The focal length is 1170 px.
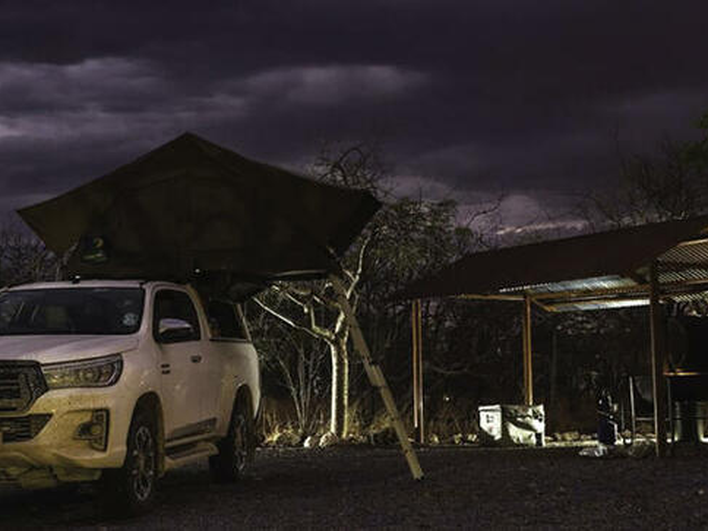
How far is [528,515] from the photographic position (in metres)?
9.39

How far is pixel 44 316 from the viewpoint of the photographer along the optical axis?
10.5 m

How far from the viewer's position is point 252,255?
12.5 m

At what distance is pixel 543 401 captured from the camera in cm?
2750

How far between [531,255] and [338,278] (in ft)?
22.6

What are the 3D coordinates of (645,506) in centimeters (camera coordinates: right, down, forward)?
(245, 202, 990)

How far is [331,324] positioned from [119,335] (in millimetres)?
15547

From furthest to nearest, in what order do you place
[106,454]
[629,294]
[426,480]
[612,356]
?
[612,356] → [629,294] → [426,480] → [106,454]

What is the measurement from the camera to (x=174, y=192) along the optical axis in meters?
12.8

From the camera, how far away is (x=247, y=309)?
2586 cm

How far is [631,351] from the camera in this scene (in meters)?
26.8

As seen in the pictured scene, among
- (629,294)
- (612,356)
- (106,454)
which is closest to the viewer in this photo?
(106,454)

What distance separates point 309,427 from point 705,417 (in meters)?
7.73

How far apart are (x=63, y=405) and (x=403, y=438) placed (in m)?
4.48

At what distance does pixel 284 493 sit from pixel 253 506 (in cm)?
123

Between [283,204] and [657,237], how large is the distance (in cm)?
599

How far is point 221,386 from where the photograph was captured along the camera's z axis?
11.8 meters

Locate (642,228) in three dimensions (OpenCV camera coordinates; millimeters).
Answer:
(4207, -533, 17193)

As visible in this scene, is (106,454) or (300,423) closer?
(106,454)

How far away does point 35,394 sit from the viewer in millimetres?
8848

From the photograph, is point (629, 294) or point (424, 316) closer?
point (629, 294)

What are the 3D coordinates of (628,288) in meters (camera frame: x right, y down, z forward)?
(4.59, 0.39, 19.77)

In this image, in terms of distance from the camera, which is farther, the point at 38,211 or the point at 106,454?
the point at 38,211
